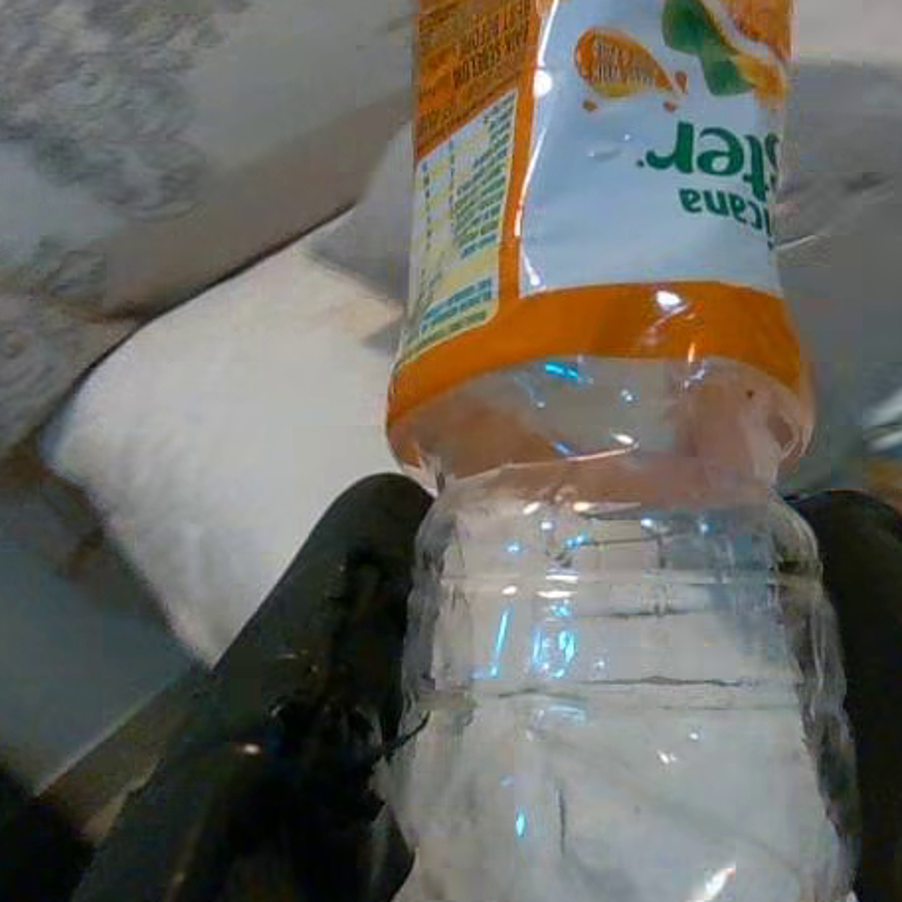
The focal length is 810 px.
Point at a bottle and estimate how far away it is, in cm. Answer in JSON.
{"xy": [628, 758], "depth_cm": 6.7}
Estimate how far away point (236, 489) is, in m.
0.522
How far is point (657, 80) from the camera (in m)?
0.085
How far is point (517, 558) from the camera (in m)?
0.073
